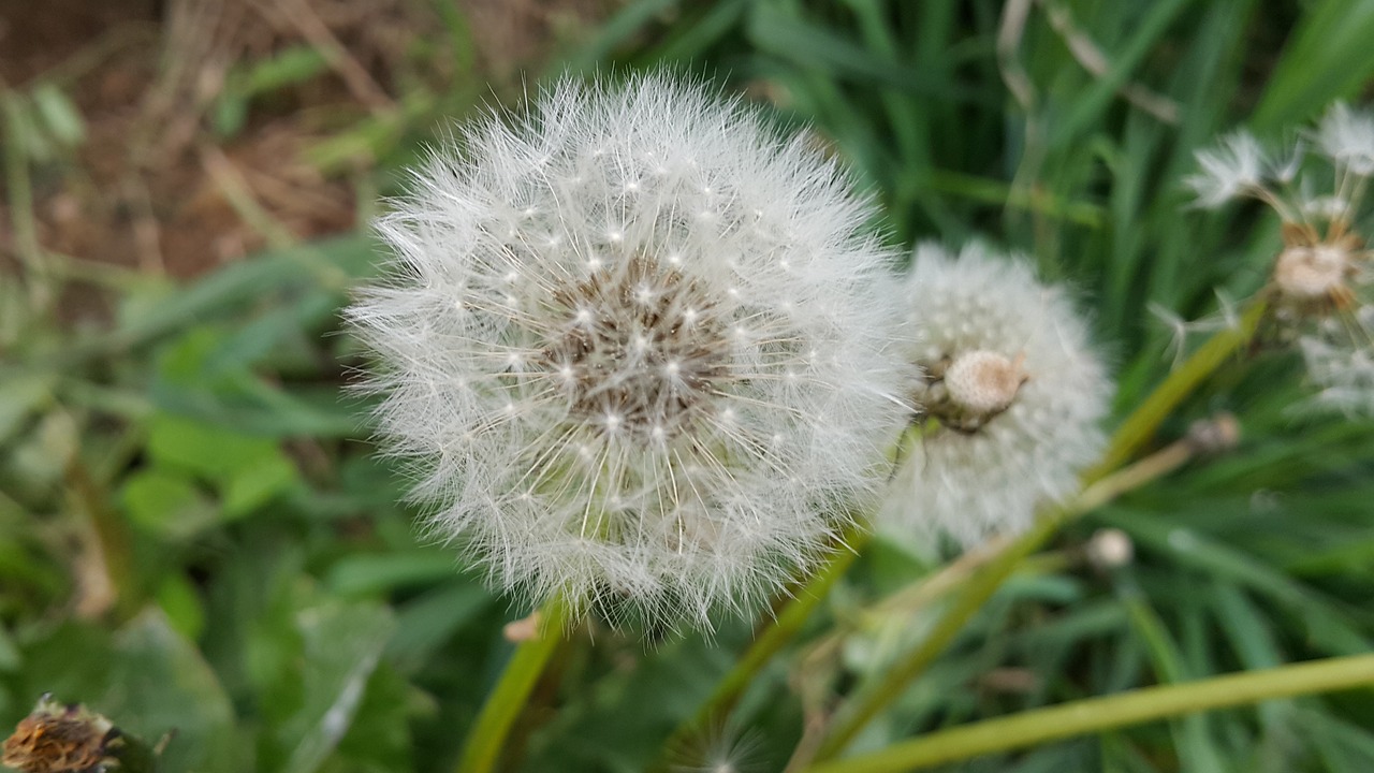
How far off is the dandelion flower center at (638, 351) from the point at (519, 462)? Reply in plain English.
Around 13 mm.

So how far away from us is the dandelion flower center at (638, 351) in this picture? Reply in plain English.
I'd estimate 98 mm.

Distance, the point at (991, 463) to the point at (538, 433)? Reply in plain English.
Estimated: 44 mm.

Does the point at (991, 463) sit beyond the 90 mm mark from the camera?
yes

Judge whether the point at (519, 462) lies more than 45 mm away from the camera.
yes

